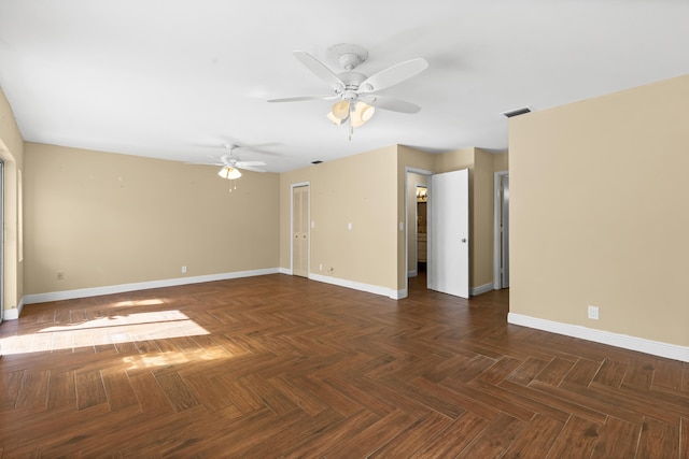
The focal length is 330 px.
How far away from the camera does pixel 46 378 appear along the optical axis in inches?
96.5

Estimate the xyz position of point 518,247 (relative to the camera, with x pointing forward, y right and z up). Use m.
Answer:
(3.69, 1.92, -0.20)

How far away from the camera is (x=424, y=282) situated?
6.41 meters

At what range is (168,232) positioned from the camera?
6082mm

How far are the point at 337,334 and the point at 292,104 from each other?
2372mm

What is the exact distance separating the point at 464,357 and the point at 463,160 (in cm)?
339

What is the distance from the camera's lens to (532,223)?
11.8 ft

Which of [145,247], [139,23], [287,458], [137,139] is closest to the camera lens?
[287,458]

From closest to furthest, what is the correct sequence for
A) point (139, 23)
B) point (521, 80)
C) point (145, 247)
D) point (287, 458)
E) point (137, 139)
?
1. point (287, 458)
2. point (139, 23)
3. point (521, 80)
4. point (137, 139)
5. point (145, 247)

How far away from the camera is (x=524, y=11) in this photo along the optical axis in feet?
6.24

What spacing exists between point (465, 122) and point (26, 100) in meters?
4.52

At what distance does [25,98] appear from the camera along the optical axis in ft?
10.4

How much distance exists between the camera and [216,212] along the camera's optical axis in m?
6.69

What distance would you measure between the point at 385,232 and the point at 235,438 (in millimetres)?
3745

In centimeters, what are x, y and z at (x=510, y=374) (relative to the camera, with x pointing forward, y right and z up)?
(252, 125, -109)

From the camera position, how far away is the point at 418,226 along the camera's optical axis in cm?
818

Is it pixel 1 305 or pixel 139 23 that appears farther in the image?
pixel 1 305

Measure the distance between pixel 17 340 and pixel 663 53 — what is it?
5.98 metres

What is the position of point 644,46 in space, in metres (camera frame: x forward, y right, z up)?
(2.26, 2.03, 1.24)

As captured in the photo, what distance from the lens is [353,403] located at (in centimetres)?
213

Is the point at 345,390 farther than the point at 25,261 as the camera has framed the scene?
No

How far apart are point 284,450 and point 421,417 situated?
81 cm

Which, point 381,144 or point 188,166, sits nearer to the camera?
point 381,144
